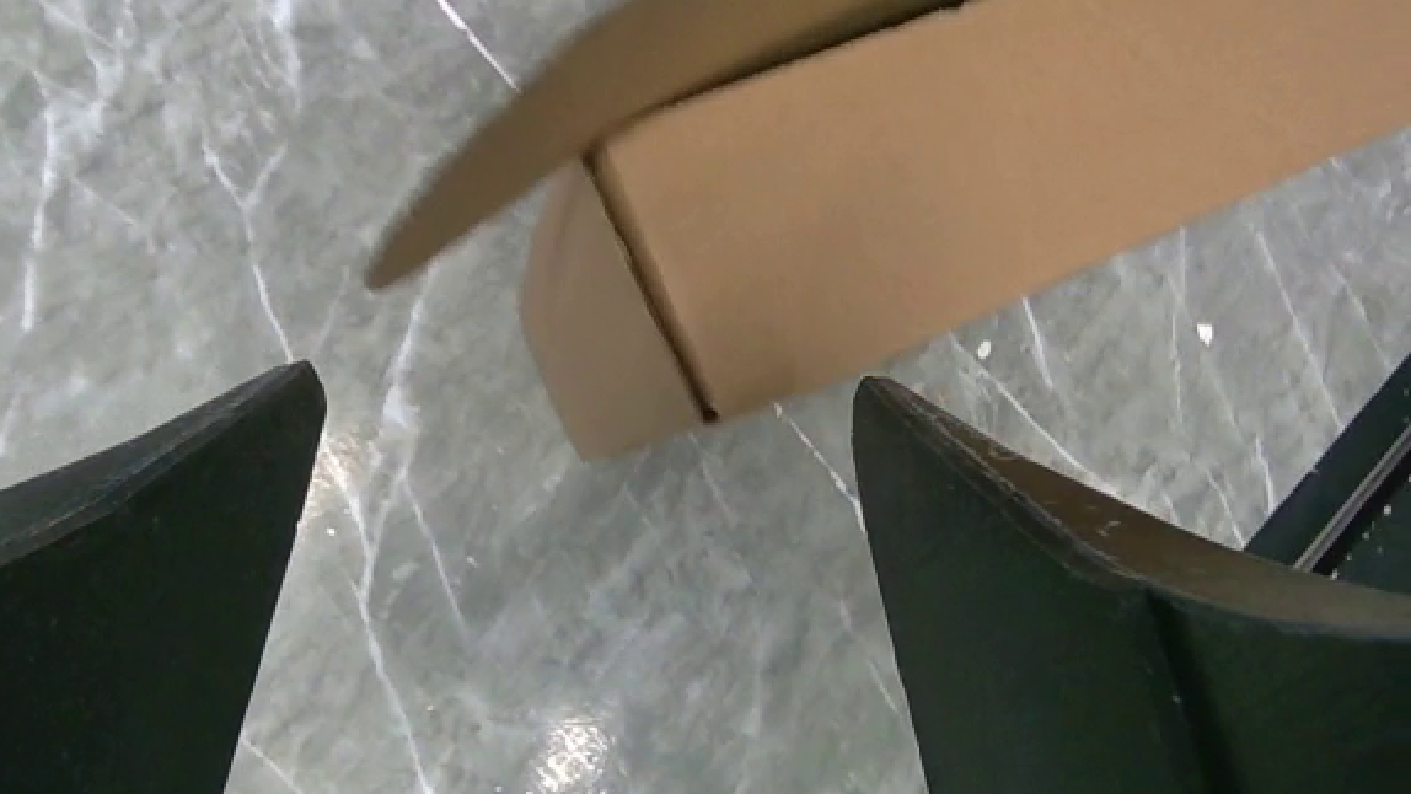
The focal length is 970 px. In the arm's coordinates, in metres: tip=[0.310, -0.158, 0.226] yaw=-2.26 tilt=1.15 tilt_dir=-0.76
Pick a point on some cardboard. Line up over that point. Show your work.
Cardboard: pixel (937, 126)
Spot straight below the gripper: (511, 480)
Gap right in the picture ≈ 0.074 m
Gap up in the picture ≈ 0.061 m
Picture right, in the arm's axes = (cos(yaw), sin(yaw)) = (cos(-2.26), sin(-2.26)) = (-0.636, -0.772)
Picture up, in the arm's axes = (-sin(yaw), cos(yaw)) = (0.772, -0.636)
Move = gap right × picture right + gap up × picture up = 0.074 × (-0.636, -0.772) + 0.061 × (0.772, -0.636) = (0.000, -0.096) m
New position = tip + move = (0.310, -0.158) + (0.000, -0.096) = (0.310, -0.254) m
Distance to move = √(0.000² + (-0.096)²) = 0.096 m
Lined up before moving (within 0.02 m)? 0.096 ≥ 0.02, so no
